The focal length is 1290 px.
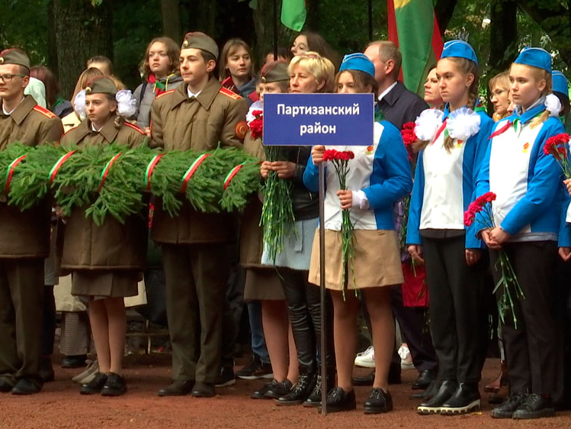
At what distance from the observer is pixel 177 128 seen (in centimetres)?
882

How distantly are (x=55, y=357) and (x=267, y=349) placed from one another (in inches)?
99.5

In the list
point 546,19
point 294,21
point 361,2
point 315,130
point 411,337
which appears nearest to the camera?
point 315,130

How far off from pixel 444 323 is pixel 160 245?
2.13 metres

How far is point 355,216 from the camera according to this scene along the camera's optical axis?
7840mm

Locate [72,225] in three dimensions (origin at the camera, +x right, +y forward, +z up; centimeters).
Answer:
(-147, 885, -8)

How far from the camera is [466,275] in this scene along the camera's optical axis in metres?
7.70

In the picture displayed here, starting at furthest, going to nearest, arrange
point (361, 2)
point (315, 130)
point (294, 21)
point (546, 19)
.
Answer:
1. point (361, 2)
2. point (546, 19)
3. point (294, 21)
4. point (315, 130)

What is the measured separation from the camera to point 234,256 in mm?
10294

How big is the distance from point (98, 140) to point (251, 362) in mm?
2197

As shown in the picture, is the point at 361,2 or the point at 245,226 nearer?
the point at 245,226

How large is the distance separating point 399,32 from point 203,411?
14.1 ft

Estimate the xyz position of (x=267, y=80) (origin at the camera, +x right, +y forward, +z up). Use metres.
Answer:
(-0.12, 8.51, 0.88)

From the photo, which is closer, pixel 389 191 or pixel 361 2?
pixel 389 191

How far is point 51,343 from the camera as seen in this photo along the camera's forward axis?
10344 millimetres

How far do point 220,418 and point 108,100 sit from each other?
2.48m

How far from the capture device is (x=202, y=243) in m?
8.61

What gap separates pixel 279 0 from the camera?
15.5m

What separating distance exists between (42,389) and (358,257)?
2804 millimetres

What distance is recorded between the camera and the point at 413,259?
27.3 ft

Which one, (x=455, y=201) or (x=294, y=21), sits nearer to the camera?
(x=455, y=201)

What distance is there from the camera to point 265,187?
808cm

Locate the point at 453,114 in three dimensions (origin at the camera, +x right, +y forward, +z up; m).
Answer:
(1.01, 7.77, 0.60)
